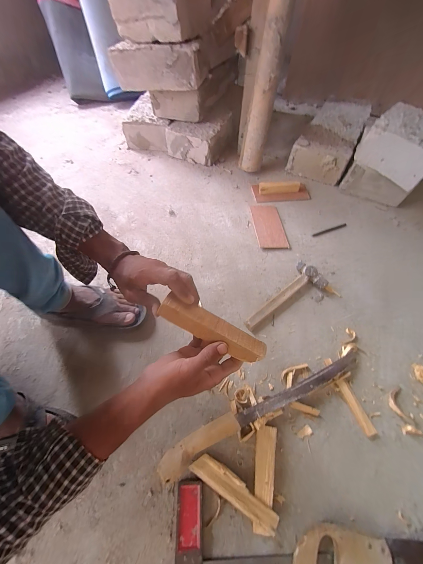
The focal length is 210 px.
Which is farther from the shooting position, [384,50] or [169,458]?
[384,50]

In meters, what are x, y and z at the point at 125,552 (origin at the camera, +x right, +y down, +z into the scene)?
(-0.132, 0.414, 0.325)

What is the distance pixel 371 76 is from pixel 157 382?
6.154 feet

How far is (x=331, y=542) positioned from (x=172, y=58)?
119.2cm

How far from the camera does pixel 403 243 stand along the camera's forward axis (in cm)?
69.1

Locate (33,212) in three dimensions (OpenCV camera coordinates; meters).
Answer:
(-0.251, -0.098, 0.298)

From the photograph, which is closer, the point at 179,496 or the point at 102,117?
the point at 179,496

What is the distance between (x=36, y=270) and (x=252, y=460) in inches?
19.34

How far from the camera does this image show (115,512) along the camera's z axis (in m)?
0.35

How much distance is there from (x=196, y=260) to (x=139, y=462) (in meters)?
0.47

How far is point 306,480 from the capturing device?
37.5cm

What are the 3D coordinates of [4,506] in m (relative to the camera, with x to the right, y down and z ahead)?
(-0.207, 0.225, 0.213)

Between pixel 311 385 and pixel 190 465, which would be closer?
pixel 190 465

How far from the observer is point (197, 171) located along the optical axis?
0.87m

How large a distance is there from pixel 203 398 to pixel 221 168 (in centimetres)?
83.7

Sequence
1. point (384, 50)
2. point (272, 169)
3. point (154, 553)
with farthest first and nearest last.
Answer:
point (384, 50), point (272, 169), point (154, 553)

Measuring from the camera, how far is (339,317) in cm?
54.0

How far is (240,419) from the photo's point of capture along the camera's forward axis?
0.39m

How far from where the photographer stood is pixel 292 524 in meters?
0.34

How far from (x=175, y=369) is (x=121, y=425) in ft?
0.31

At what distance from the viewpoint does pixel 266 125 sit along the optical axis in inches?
29.76

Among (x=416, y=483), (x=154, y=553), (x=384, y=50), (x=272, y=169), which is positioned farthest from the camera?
(x=384, y=50)

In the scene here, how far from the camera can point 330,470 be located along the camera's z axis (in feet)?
1.25
